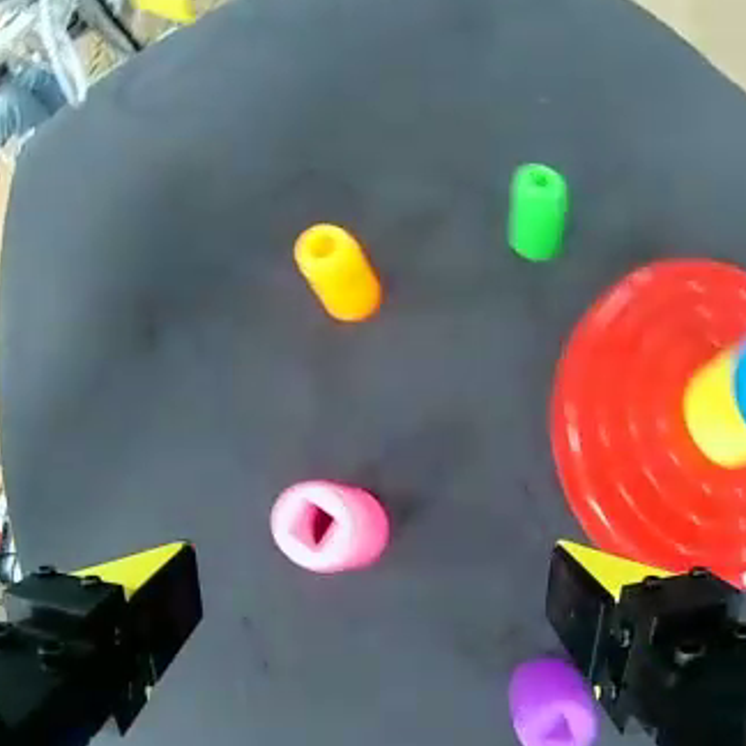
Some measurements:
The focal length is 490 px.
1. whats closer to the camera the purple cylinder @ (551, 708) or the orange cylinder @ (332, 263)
The purple cylinder
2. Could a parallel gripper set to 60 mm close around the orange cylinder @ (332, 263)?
Yes
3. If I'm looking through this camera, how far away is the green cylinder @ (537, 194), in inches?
Approximately 8 in
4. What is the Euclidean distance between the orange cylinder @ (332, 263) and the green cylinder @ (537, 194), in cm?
Approximately 10 cm
